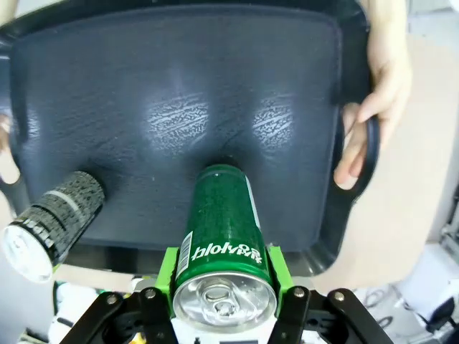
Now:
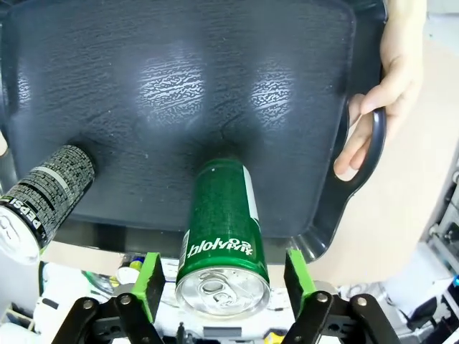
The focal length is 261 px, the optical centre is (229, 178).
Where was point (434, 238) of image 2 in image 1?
[446, 238]
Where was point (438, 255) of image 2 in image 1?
[452, 255]
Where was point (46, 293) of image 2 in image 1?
[61, 313]
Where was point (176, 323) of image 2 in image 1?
[193, 339]
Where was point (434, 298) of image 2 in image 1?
[452, 298]
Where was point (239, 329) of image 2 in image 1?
[256, 342]
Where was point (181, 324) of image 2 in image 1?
[197, 339]
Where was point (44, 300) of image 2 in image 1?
[58, 319]
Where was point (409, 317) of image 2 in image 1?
[428, 320]
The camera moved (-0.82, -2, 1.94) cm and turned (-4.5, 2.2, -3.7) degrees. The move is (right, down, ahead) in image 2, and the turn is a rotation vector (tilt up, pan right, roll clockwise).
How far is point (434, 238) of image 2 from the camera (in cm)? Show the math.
Same point in image 1: (446, 238)
Lens distortion: too large to triangulate
Depth ≈ 160.1 cm
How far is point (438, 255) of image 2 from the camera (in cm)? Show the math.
Same point in image 1: (452, 255)
Lens distortion: too large to triangulate
Depth ≈ 155.7 cm
